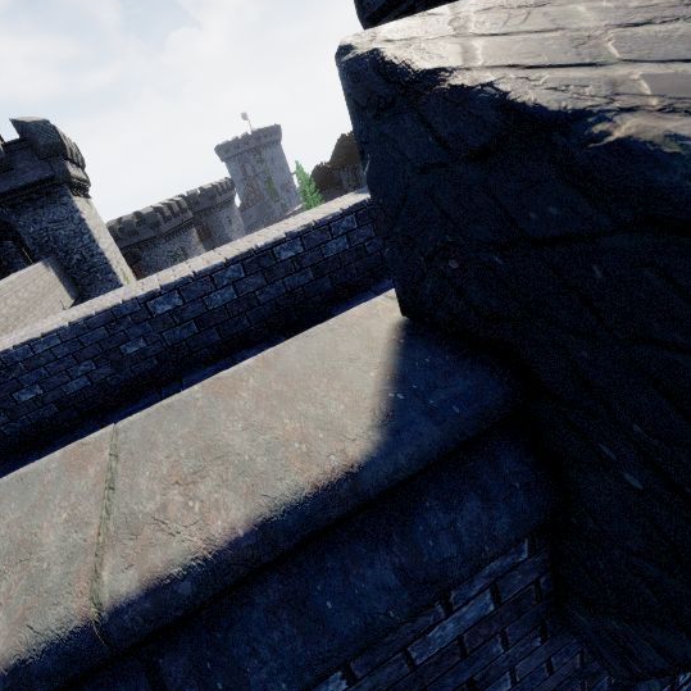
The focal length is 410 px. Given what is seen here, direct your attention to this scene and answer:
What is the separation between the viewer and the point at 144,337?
444cm

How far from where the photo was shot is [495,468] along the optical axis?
50.9 inches

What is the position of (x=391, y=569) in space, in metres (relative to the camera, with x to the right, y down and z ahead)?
(0.13, 0.64, 1.16)

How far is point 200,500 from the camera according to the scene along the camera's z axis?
111 cm

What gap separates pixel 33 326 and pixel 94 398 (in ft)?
3.79

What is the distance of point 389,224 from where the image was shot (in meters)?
1.53

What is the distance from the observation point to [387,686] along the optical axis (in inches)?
54.2

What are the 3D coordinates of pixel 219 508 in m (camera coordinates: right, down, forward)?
(-0.34, 0.44, 1.06)

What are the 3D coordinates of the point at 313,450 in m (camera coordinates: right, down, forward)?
(-0.09, 0.30, 1.16)

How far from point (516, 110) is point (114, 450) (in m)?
1.63

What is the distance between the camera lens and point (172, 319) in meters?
4.51

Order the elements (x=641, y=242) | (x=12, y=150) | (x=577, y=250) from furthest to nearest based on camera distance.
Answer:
(x=12, y=150) → (x=577, y=250) → (x=641, y=242)

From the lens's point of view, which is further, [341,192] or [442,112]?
[341,192]

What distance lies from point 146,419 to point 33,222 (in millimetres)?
29268

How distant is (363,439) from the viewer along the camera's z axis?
3.75ft

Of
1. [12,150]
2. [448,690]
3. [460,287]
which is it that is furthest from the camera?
[12,150]

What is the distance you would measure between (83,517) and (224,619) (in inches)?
21.0

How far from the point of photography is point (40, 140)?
2207 cm

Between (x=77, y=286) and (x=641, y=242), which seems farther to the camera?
(x=77, y=286)

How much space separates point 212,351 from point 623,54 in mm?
4498

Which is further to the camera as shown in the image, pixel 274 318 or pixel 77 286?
pixel 77 286

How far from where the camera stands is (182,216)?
5428 centimetres

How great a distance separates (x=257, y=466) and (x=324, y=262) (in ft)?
13.6
